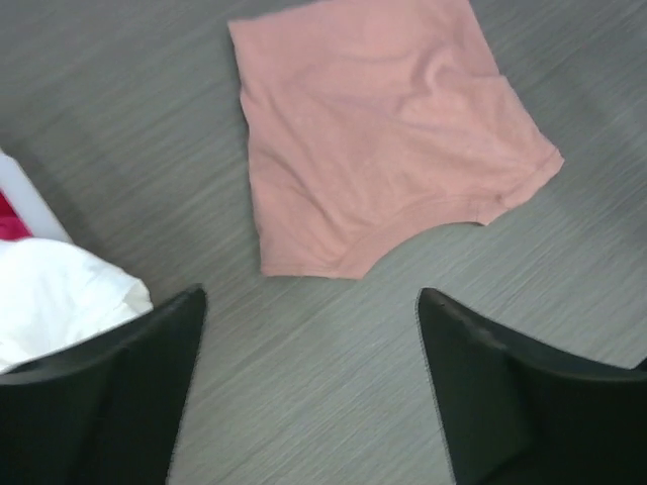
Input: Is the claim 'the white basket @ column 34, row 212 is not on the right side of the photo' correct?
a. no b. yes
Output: b
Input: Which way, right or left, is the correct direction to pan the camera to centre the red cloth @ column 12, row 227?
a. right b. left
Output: b
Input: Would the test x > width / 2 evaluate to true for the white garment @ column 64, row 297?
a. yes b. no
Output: b
